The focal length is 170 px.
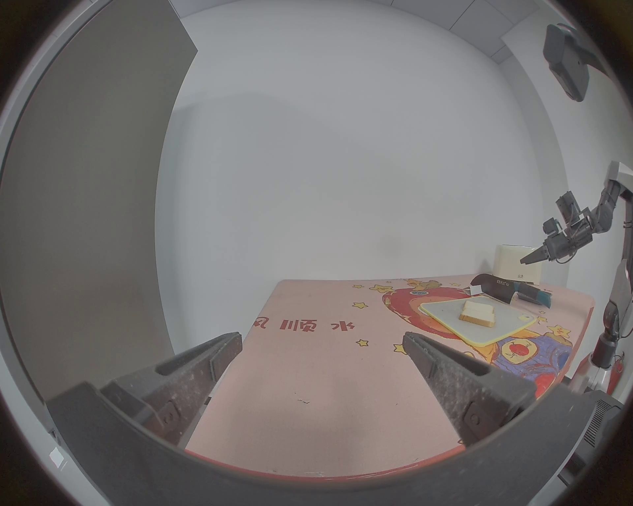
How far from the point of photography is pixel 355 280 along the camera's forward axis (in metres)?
0.627

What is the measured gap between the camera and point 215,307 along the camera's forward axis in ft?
2.013

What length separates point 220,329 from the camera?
620 mm

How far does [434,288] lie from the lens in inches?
20.29

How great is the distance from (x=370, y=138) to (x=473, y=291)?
66.7 centimetres

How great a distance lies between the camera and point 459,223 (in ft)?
2.173

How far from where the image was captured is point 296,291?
50.5 centimetres

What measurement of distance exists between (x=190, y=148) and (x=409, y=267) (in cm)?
103.8

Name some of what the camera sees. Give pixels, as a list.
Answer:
- bread (479, 312)

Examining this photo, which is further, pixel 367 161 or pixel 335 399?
pixel 367 161

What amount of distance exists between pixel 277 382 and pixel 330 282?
17.91 inches

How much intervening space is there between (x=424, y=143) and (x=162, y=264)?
1.263 m

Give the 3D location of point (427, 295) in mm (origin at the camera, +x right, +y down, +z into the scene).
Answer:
(328, 130, 456)

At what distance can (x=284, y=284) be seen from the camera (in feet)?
1.856

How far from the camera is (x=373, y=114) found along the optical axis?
0.593m

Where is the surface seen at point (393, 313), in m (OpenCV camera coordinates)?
(0.167, 0.136, 0.352)

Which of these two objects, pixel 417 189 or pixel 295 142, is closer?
pixel 295 142

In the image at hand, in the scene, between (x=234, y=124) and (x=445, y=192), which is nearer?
(x=234, y=124)
